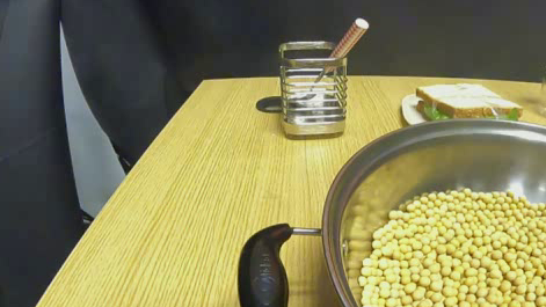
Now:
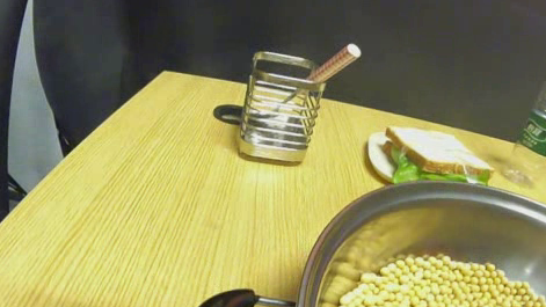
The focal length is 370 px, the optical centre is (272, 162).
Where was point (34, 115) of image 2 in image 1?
[90, 144]
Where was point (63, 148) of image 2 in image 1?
[124, 168]
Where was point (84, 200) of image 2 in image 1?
[157, 195]
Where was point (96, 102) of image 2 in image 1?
[147, 120]
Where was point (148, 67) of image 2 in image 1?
[188, 80]
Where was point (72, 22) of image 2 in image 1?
[106, 52]
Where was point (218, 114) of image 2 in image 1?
[260, 107]
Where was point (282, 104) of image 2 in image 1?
[314, 85]
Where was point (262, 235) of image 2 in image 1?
[318, 198]
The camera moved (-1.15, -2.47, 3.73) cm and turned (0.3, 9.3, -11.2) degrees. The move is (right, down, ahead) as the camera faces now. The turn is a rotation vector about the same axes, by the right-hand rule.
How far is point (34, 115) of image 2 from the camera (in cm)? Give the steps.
Match in image 1: (90, 144)
Lens distortion: too large to triangulate
Depth ≈ 63.7 cm
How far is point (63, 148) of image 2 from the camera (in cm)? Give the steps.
Match in image 1: (124, 168)
Lens distortion: too large to triangulate
Depth ≈ 71.8 cm
